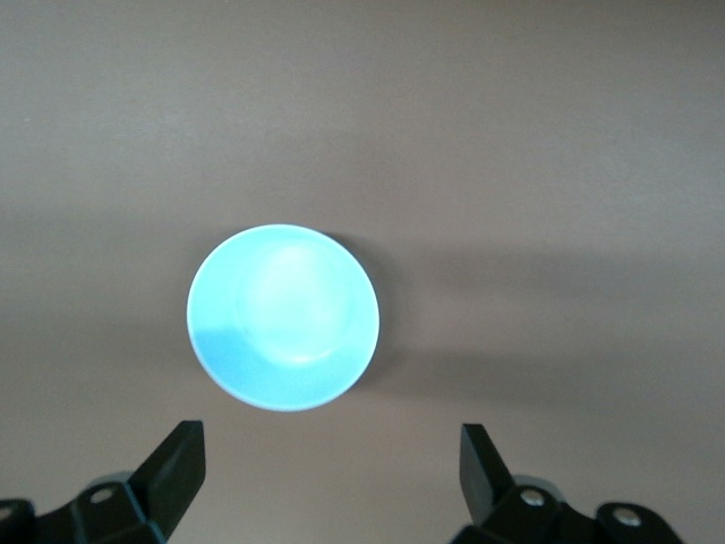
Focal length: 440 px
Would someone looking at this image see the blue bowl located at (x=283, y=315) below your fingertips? no
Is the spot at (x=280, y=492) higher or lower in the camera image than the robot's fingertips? lower
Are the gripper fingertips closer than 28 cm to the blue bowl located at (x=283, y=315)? yes
